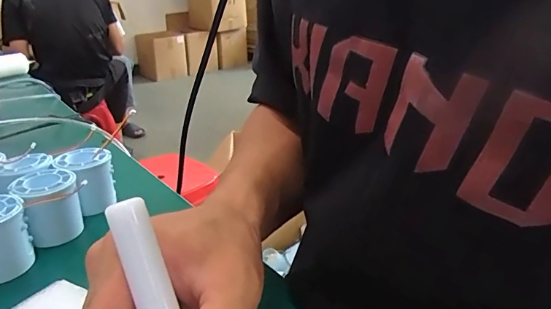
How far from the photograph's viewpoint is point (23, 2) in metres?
1.44

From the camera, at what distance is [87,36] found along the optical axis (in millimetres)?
1576

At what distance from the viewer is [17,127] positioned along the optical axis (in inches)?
23.95

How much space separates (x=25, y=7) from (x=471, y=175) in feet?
5.52

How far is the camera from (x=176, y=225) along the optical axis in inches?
7.34

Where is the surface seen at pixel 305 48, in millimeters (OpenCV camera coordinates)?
(15, -58, 241)

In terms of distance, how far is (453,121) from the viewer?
173 millimetres

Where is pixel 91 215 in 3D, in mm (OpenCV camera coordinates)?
(-177, 59, 390)

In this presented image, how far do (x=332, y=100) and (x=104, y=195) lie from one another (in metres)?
0.28

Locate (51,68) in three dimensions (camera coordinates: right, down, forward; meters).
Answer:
(-0.854, -0.331, 1.549)

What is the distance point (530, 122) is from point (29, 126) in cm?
63.9

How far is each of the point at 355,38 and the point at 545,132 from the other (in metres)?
0.09

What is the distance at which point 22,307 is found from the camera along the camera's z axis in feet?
0.76

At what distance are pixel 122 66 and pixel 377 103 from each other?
2.01 metres

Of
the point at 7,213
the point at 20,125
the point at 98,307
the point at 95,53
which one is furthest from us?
the point at 95,53

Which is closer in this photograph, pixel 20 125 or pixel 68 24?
pixel 20 125

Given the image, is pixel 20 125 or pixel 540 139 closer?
pixel 540 139

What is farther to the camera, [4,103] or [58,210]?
[4,103]

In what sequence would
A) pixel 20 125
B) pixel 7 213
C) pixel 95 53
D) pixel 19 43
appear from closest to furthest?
pixel 7 213 < pixel 20 125 < pixel 19 43 < pixel 95 53

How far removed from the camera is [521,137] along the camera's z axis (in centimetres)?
15.9

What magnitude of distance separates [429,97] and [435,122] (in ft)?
0.03

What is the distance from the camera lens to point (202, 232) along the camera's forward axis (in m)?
0.19

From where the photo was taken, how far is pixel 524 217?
16.3 cm
